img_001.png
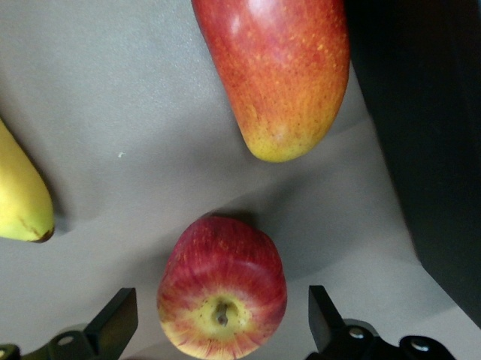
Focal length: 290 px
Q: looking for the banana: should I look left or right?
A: left
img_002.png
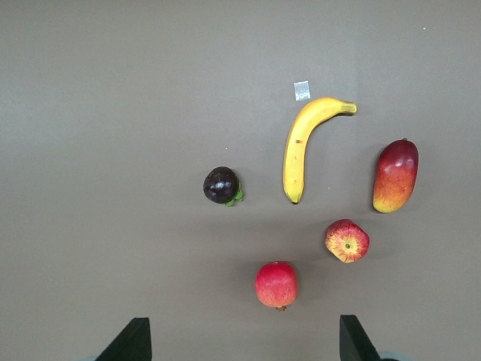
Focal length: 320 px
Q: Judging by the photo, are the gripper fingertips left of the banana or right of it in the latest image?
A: left
